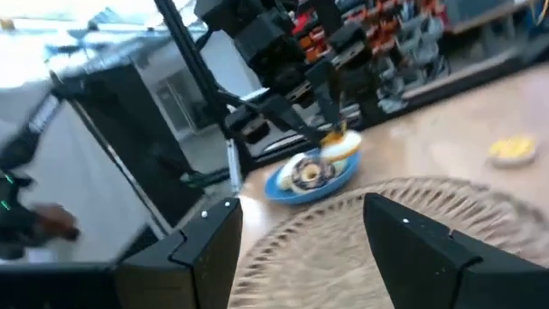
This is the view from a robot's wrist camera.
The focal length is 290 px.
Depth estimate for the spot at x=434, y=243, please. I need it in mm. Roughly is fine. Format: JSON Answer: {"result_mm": 67}
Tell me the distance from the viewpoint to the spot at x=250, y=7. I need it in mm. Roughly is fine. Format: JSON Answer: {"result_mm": 320}
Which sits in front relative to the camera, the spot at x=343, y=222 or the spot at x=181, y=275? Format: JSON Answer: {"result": "spot at x=181, y=275"}
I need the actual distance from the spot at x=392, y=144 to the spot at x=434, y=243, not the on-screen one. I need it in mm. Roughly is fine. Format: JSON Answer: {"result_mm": 554}
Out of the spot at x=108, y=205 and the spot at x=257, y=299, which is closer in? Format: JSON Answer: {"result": "spot at x=257, y=299"}
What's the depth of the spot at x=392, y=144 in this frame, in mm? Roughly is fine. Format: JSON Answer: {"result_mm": 582}
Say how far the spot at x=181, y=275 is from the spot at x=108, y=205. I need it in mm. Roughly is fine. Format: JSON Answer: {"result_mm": 2698}
